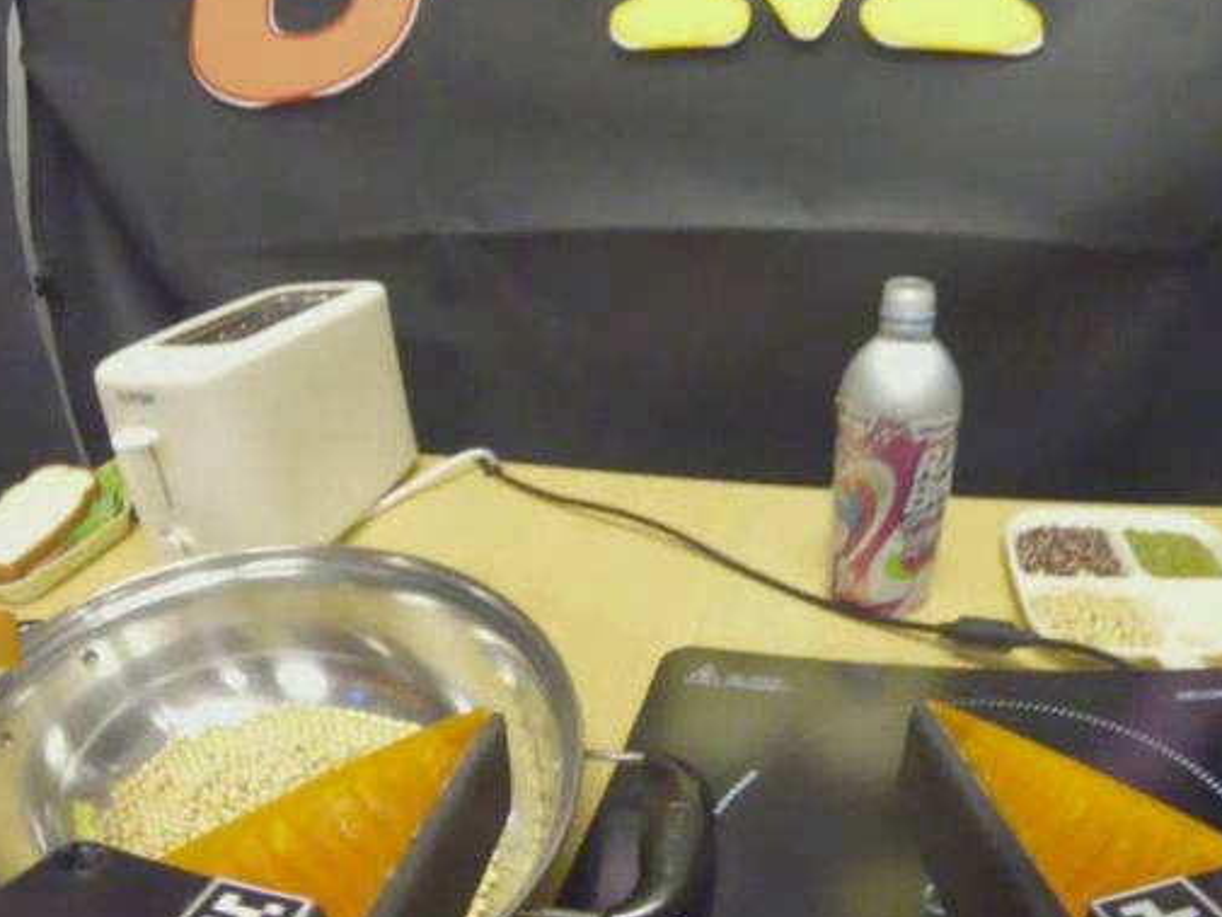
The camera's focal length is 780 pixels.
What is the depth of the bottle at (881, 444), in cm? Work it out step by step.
Physical size ≈ 6.4 cm
Edge pixels: (835, 442), (956, 449)
Apparent size = √((956 − 835)² + (449 − 442)²) = 121 px
Distance from the camera = focal length × physical size ÷ apparent size = 780 × 6.4 ÷ 121 = 41.3 cm
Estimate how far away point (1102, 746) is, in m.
0.248
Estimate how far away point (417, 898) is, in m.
0.083
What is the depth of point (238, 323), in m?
0.472
